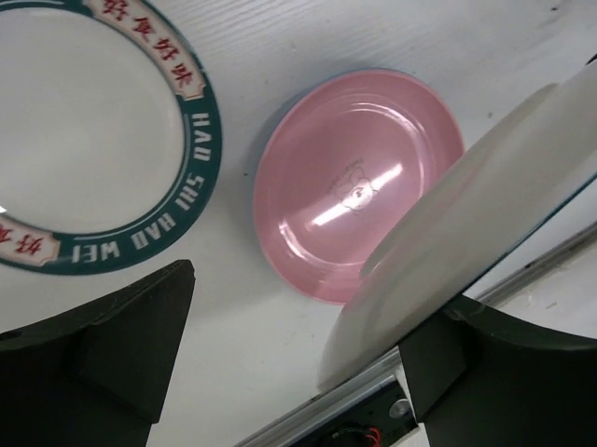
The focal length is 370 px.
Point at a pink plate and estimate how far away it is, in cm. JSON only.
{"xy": [366, 143], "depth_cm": 31.0}
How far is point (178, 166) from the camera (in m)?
0.276
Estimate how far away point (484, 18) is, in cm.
31.4
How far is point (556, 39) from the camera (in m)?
0.345
